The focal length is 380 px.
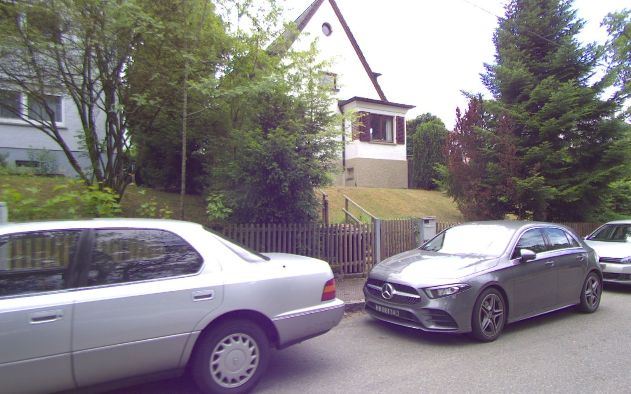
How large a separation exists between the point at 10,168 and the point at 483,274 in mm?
12932

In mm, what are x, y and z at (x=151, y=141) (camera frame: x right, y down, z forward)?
(-5594, -1810, 13123)

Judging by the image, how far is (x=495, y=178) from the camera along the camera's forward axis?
12540 mm

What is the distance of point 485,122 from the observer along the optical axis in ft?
45.6

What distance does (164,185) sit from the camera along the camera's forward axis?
13.5 m

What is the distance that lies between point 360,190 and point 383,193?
108cm

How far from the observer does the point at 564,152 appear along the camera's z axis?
44.6 feet

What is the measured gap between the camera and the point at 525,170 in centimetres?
1228

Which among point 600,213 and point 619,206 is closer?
point 600,213

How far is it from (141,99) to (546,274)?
685 centimetres

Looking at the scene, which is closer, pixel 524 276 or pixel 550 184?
pixel 524 276

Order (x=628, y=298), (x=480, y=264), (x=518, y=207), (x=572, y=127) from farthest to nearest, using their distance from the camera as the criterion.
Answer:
(x=518, y=207)
(x=572, y=127)
(x=628, y=298)
(x=480, y=264)

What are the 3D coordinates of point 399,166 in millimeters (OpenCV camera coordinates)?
(4692, -1637, 21294)

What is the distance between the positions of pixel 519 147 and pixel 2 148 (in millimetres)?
17319

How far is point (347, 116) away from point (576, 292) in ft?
15.4

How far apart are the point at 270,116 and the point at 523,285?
4970 mm

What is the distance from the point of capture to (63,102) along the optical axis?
14266 mm

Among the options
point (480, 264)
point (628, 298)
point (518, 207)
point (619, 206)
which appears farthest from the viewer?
point (619, 206)

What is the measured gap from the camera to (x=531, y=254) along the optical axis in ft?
17.0

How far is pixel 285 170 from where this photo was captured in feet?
22.0

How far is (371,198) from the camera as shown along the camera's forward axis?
15.5 meters

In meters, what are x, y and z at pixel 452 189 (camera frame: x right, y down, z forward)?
(5.21, -0.28, 14.47)
